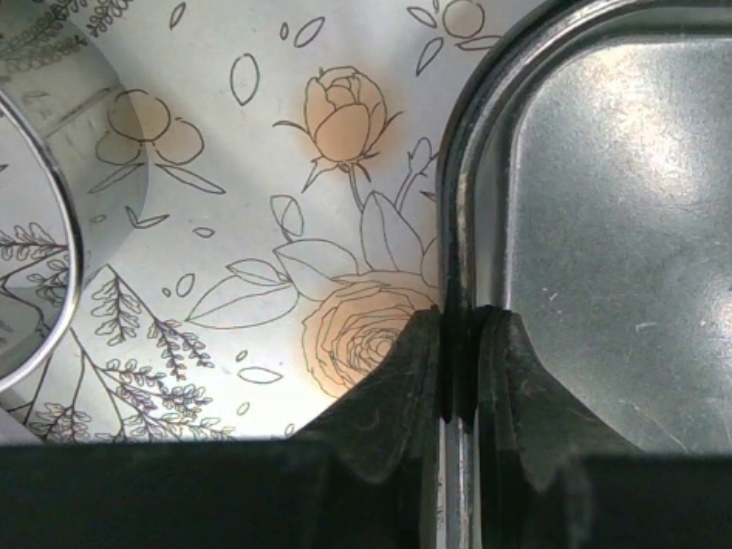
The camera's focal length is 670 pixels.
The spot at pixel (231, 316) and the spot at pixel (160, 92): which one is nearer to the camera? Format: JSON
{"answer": "spot at pixel (160, 92)"}
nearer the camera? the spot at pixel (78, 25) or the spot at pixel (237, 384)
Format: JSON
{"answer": "spot at pixel (78, 25)"}
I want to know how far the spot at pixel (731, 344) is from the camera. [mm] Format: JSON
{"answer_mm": 154}
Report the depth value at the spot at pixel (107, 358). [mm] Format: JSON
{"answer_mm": 165}
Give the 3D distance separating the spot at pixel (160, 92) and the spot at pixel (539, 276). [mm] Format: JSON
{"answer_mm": 86}
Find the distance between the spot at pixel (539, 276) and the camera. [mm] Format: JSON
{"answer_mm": 147}
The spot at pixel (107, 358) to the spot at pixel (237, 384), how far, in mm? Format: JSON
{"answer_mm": 29}
